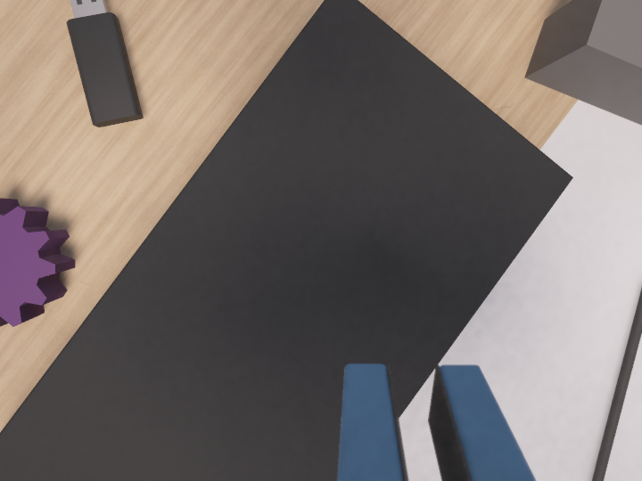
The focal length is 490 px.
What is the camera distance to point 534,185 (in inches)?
7.07

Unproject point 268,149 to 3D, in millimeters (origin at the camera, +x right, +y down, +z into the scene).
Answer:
(-18, -31, 168)

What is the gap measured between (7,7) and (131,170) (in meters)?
0.077

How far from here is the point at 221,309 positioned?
0.556 feet

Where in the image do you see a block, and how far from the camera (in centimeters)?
(593, 54), 17.9 centimeters

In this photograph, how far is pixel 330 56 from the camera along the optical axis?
169 mm

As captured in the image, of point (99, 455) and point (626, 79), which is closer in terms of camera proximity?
point (99, 455)

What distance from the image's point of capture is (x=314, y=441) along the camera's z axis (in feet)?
0.575

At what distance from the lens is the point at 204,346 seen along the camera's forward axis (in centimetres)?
16.9

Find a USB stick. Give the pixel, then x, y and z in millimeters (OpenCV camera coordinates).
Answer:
(103, 64), at (-83, -67, 188)

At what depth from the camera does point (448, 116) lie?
0.574ft

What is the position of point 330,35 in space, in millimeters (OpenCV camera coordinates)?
(3, -70, 169)

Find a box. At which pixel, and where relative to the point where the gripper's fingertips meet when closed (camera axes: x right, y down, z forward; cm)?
(292, 272), offset (-2.7, -1.8, 7.6)

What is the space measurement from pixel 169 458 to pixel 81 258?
86 millimetres

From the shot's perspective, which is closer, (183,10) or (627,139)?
(183,10)

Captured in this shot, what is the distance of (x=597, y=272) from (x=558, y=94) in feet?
0.269

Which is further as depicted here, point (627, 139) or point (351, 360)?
point (627, 139)

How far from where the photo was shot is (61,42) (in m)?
0.194

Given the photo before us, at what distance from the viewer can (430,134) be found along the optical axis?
0.572ft

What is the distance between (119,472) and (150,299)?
0.060 metres
